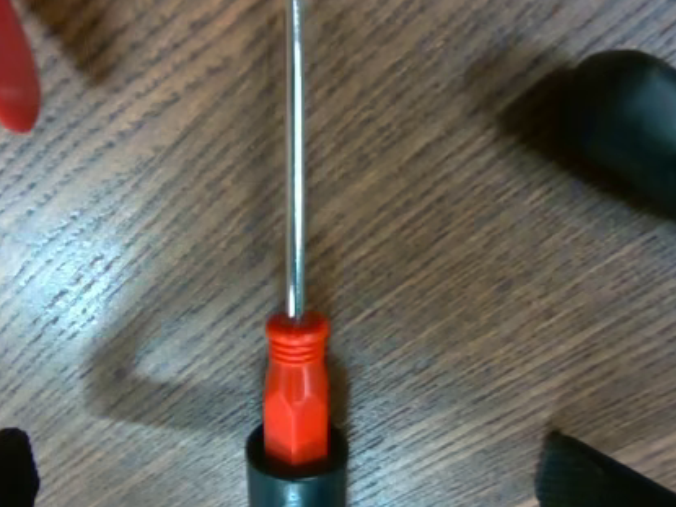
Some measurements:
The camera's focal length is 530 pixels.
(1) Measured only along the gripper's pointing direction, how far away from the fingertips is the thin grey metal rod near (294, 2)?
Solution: Approximately 1.4 centimetres
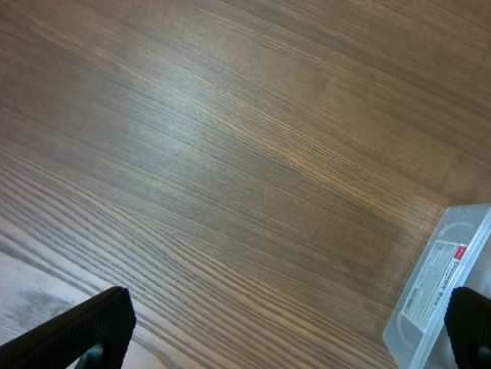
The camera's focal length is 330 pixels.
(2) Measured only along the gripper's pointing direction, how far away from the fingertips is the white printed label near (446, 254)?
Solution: Approximately 17.6 centimetres
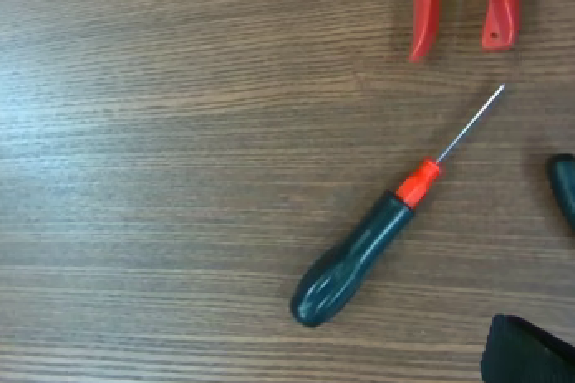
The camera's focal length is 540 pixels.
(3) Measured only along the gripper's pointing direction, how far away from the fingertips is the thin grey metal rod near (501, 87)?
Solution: Approximately 16.9 centimetres
